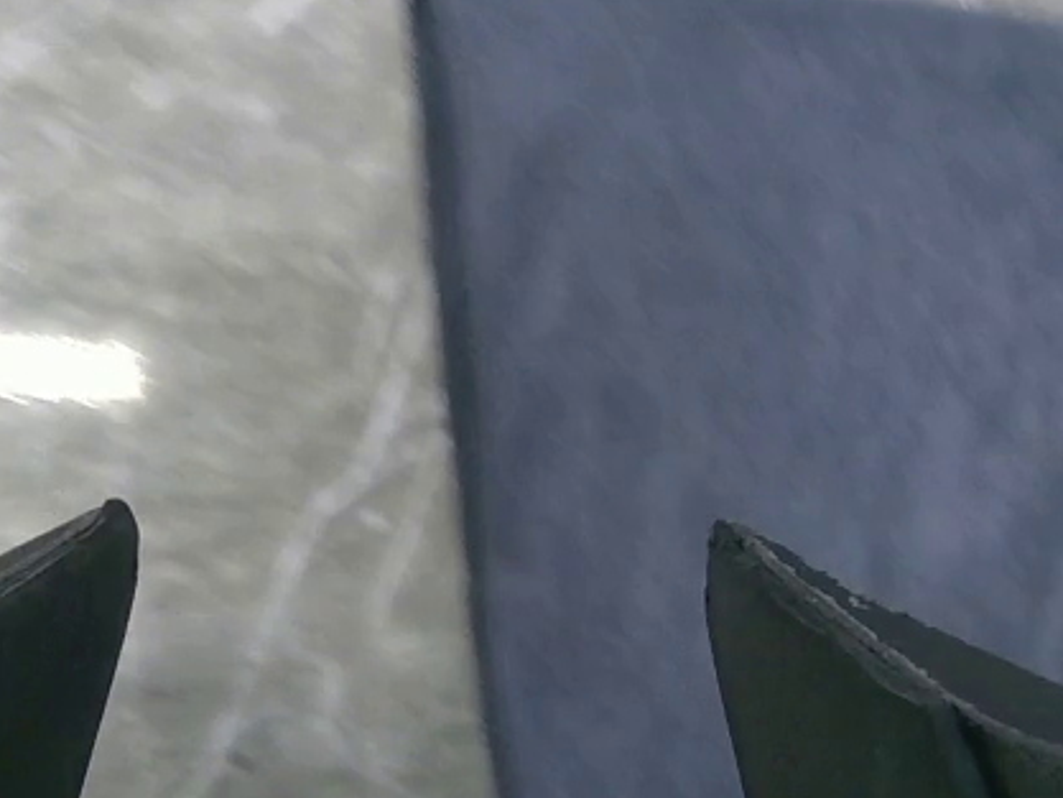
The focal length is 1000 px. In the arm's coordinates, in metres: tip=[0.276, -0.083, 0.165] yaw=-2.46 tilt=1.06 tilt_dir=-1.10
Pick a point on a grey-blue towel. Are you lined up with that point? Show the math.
Grey-blue towel: at (781, 253)
Spot straight below the gripper: (258, 545)
Offset right in the image: about 0.181 m
Offset up in the image: about 0.106 m
Image right, in the arm's axes = (cos(yaw), sin(yaw)) = (cos(-2.46), sin(-2.46)) = (-0.777, -0.630)
Image up, in the arm's axes = (-sin(yaw), cos(yaw)) = (0.630, -0.777)
Move = offset right * image right + offset up * image up = 0.181 * (-0.777, -0.630) + 0.106 * (0.630, -0.777) = (-0.074, -0.196) m
Goal = tip + move = (0.276, -0.083) + (-0.074, -0.196) = (0.202, -0.279) m
Distance to move = sqrt((-0.074)^2 + (-0.196)^2) = 0.210 m
Lined up (within 0.02 m)? 0.210 >= 0.02, so no
